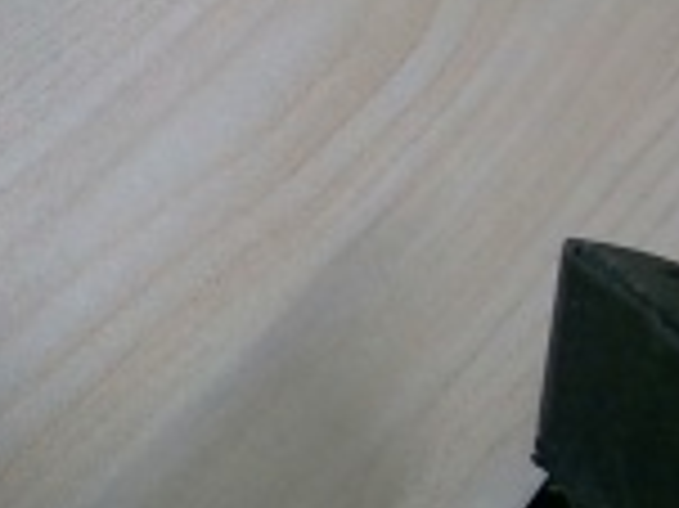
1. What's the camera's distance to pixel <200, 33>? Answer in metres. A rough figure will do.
0.14
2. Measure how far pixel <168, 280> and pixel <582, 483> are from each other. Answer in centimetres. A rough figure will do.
5
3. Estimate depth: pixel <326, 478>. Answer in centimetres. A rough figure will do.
12
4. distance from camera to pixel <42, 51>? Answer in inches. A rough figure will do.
5
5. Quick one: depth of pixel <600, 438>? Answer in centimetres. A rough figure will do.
9
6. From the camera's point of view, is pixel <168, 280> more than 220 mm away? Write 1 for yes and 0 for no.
0
